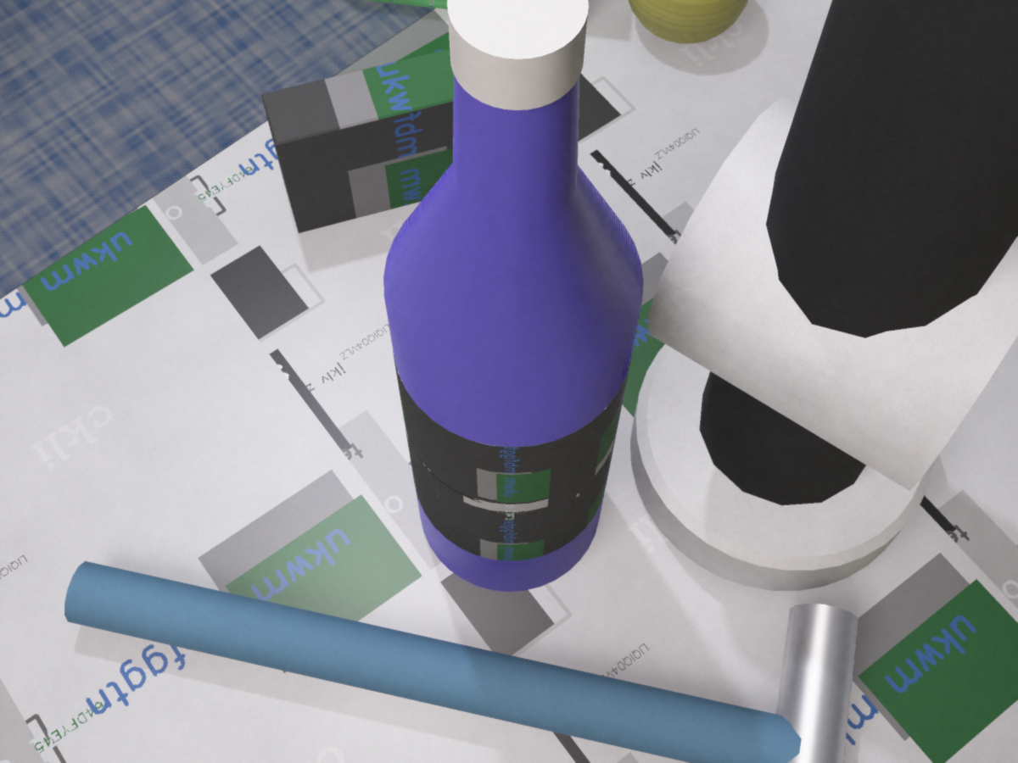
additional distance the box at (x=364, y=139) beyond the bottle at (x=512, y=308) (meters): 0.215
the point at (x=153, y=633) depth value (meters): 0.503
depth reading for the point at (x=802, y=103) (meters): 0.355
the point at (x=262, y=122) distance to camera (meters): 0.632
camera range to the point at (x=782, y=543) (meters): 0.503
